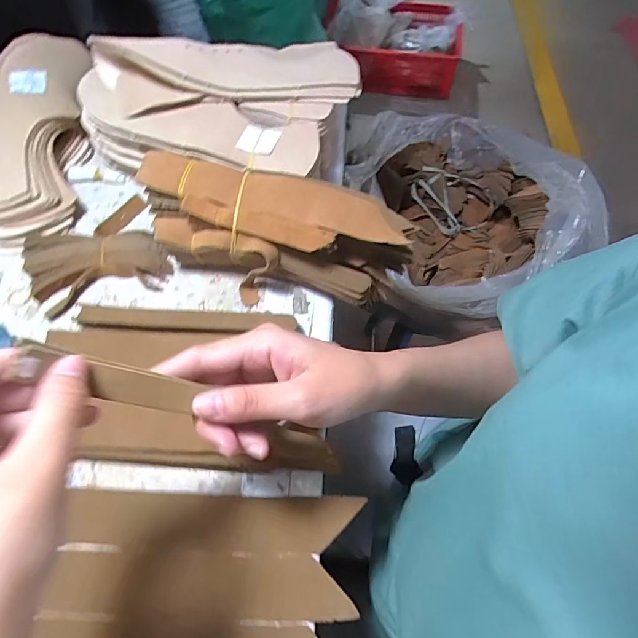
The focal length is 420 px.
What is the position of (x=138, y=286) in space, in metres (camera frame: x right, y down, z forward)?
(-0.172, -0.031, 0.402)

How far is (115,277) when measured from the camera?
0.406 meters

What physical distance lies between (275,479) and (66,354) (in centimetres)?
19.0

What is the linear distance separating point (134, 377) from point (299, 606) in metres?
0.199

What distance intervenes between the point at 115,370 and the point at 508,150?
704 millimetres

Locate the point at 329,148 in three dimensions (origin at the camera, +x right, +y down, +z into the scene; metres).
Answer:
(0.011, -0.179, 0.444)

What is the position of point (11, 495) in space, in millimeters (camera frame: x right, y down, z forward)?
(-101, 58, 138)

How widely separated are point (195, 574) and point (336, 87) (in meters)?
0.435

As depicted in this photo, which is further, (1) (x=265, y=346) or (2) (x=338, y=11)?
(2) (x=338, y=11)

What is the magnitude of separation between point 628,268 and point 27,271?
477 millimetres

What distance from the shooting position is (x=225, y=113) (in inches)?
16.40

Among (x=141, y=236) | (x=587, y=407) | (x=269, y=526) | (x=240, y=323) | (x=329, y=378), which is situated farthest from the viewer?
(x=141, y=236)

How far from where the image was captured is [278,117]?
1.383 ft

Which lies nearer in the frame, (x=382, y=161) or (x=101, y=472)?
(x=101, y=472)

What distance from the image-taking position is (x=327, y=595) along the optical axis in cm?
28.9

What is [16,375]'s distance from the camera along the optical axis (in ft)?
0.563

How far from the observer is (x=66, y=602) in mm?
288

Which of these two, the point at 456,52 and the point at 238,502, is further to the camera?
the point at 456,52

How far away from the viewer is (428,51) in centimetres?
172.7

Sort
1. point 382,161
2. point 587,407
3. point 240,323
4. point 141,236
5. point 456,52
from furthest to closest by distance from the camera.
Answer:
point 456,52 > point 382,161 > point 141,236 > point 240,323 > point 587,407

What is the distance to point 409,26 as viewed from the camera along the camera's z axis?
182.5cm

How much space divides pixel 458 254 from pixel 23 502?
67.4cm

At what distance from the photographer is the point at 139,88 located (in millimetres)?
420
